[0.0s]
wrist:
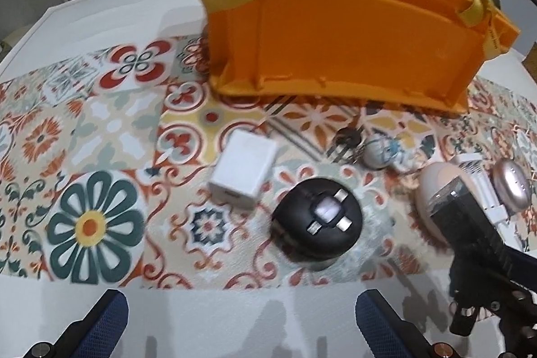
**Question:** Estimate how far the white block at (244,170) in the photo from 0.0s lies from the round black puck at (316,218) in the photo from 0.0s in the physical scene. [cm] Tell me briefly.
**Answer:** Around 5.7 centimeters, point to point.

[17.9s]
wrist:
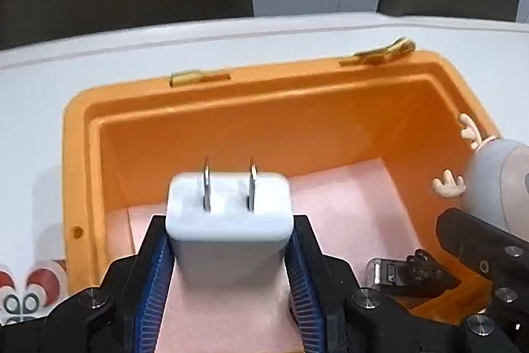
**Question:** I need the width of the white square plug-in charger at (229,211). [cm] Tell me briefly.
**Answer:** It measures about 3.5 centimeters.

